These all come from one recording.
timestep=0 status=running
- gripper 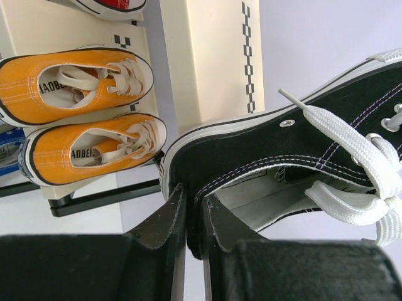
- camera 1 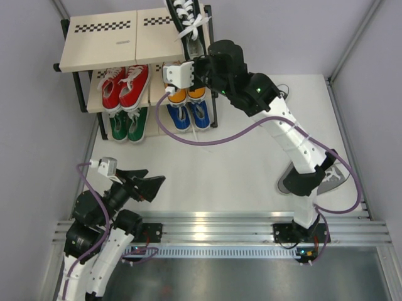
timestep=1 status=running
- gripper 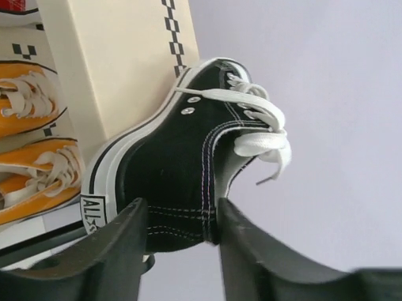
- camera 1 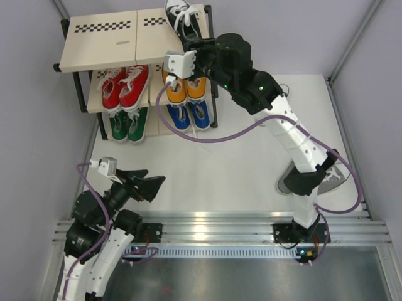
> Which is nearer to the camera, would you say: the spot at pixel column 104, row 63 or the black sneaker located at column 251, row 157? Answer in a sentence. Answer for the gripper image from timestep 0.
The nearer one is the black sneaker located at column 251, row 157.
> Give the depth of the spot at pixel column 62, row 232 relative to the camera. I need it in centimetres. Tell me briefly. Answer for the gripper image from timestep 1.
32.4 cm from the camera.
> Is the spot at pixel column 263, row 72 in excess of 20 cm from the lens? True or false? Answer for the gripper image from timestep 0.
True
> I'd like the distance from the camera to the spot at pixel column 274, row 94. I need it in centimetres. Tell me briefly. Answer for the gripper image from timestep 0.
Maybe 47.7 cm.
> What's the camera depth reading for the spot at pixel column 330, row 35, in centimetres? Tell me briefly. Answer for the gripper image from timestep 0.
42.3 cm from the camera.
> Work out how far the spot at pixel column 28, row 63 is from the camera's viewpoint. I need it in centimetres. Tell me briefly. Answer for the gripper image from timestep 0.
Roughly 21.2 cm from the viewpoint.
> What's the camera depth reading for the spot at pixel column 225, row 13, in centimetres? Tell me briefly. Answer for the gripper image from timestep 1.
Maybe 48.5 cm.
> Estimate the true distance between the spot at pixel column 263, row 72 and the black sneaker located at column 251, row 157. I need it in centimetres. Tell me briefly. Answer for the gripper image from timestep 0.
Roughly 39.5 cm.
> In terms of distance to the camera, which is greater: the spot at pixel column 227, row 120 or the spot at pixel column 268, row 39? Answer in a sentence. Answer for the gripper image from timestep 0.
The spot at pixel column 268, row 39 lies farther out.
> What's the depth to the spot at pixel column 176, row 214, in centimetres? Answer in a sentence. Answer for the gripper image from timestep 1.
The depth is 14.6 cm.
